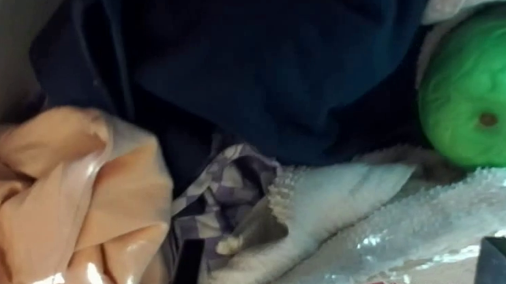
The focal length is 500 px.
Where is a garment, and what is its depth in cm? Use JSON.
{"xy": [250, 49], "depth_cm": 19.5}
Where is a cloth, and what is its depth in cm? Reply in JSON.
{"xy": [44, 226], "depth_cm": 24.8}
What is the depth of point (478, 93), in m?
0.20
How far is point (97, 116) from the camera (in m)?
0.23
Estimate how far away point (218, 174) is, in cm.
26.2
